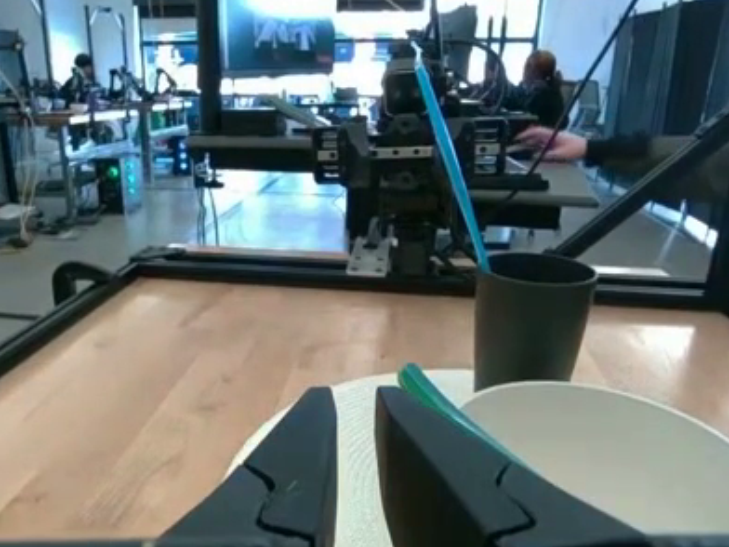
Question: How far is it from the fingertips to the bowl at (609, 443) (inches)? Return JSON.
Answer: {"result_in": 12}

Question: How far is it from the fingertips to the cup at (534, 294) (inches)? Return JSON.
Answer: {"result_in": 12}

